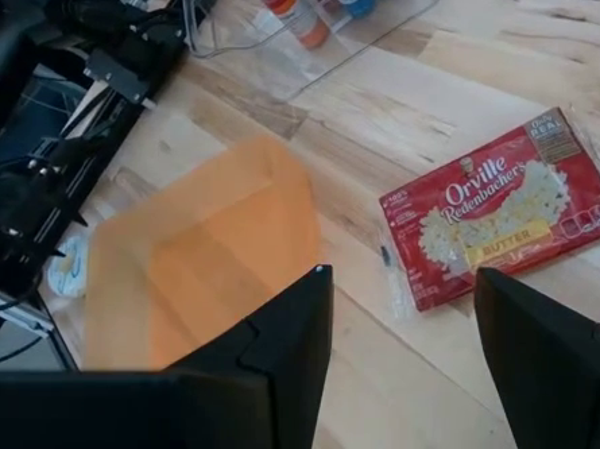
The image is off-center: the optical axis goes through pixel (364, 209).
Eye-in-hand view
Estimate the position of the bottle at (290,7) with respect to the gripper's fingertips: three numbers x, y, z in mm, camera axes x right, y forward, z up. (-88, 343, 226)
